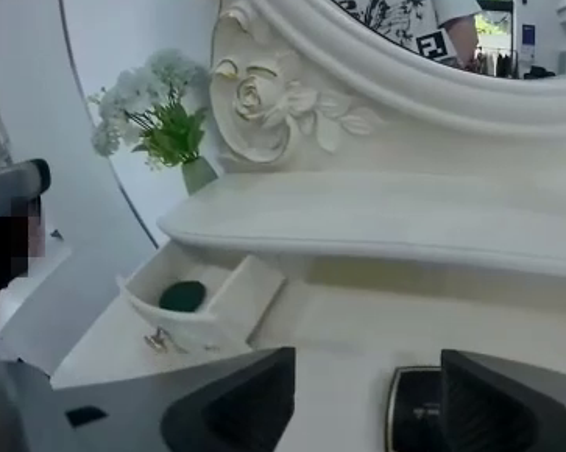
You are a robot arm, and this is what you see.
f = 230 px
- pixel of the small drawer: 158,321
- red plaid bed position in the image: not found
